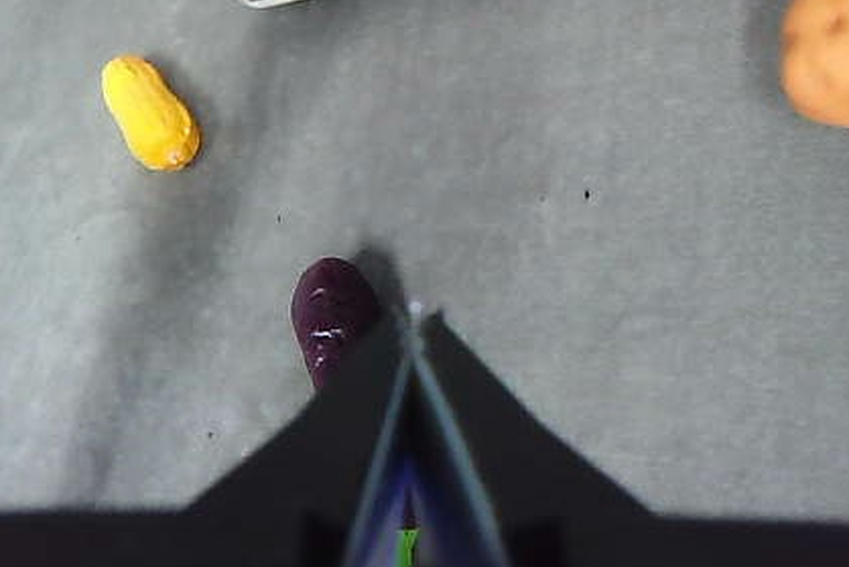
1. 2 centimeters wide hole, the yellow-orange ribbed vegetable at column 163, row 137 pass or not
(Y/N)
N.
2. What's the distance from my viewpoint to the yellow-orange ribbed vegetable at column 163, row 137, in centimetres?
62.3
